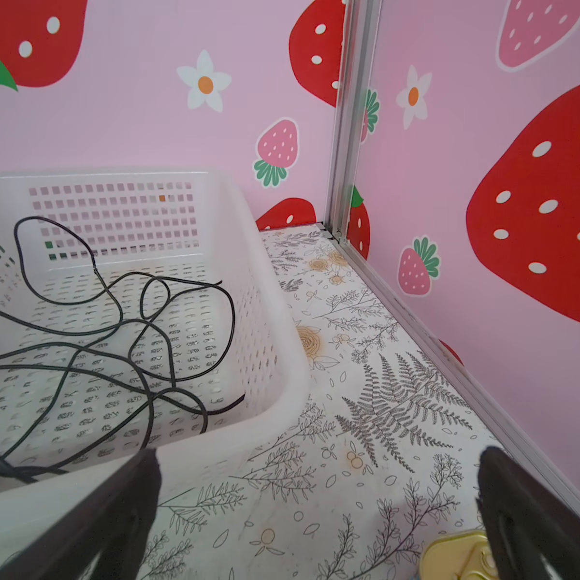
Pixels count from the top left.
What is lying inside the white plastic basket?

A black cable

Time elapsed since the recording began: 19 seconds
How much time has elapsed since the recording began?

19 seconds have elapsed since the recording began.

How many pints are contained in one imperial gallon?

Eight pints

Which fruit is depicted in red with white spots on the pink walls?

Strawberry

How far past the fingertips, in the pointing direction, is the gold tin at <458, 555>? No need to be exact.

0.03 metres

How much do the fingers need to go left or right to get in line with the gold tin at <458, 555>? No need to be exact.

0.07 metres right

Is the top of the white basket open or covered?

Open

